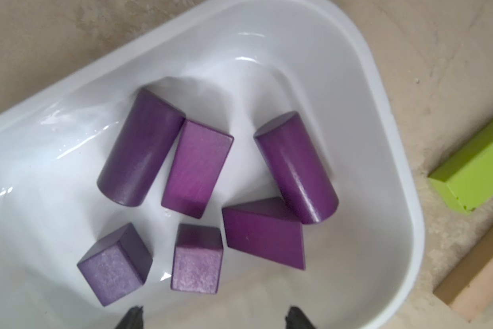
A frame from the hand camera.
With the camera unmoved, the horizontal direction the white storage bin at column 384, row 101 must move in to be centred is left.
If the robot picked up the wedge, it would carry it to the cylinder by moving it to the left in the frame.
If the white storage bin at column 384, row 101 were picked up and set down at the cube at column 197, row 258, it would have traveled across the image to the left.
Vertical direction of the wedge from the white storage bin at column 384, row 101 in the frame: down
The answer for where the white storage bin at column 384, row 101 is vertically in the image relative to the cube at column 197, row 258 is up.
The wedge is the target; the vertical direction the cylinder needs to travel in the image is down.
